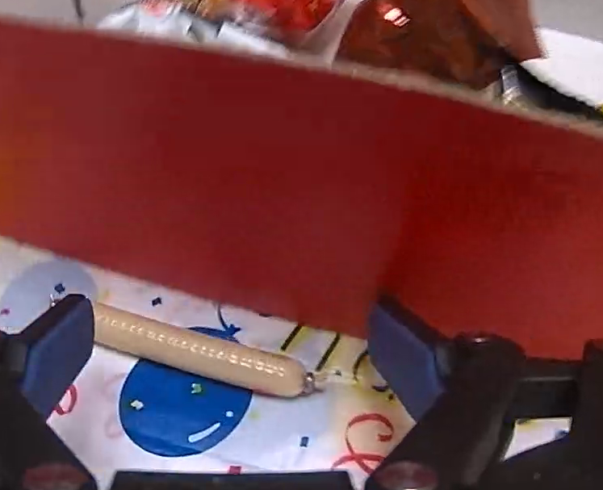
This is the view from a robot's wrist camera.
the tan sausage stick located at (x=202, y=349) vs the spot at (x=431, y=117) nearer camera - the spot at (x=431, y=117)
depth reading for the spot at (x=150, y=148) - 13.4 cm
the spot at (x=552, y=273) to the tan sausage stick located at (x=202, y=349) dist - 9.9 cm
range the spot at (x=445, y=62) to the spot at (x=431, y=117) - 11.3 cm
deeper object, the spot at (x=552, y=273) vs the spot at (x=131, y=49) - the spot at (x=552, y=273)
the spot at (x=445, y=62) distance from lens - 20.2 cm
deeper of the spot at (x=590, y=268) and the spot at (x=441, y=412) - the spot at (x=590, y=268)
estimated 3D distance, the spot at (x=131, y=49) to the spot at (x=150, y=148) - 2.9 cm
